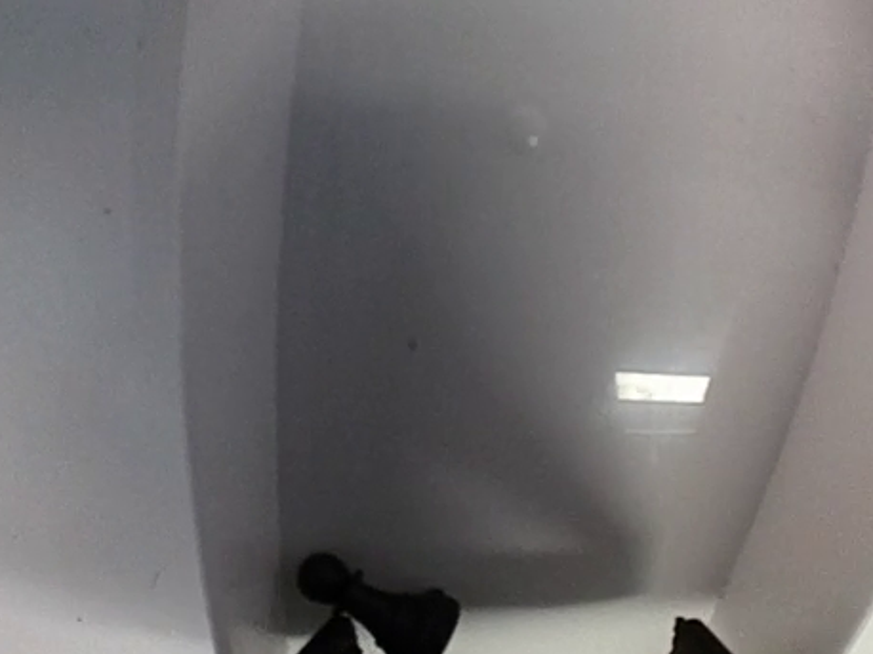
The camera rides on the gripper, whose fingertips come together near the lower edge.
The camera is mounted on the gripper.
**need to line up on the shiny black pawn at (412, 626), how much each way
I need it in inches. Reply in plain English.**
Needs 0.7 inches to the left and 0.1 inches up to point at the shiny black pawn at (412, 626).

